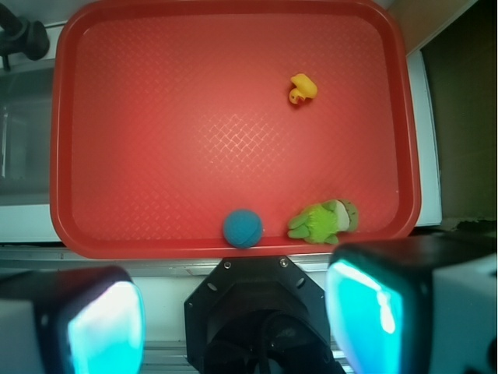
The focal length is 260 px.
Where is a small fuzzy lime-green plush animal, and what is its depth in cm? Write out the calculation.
Location: (319, 224)
Opposite edges: (289, 221), (358, 221)
Size in the image = 358 - 289 = 69 px
Real size: about 7.1 cm
Depth = focal length * real size / size in the image = 260 * 7.1 / 69 = 26.8 cm
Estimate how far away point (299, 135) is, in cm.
29.6
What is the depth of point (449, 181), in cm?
28.8
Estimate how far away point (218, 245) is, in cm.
27.6
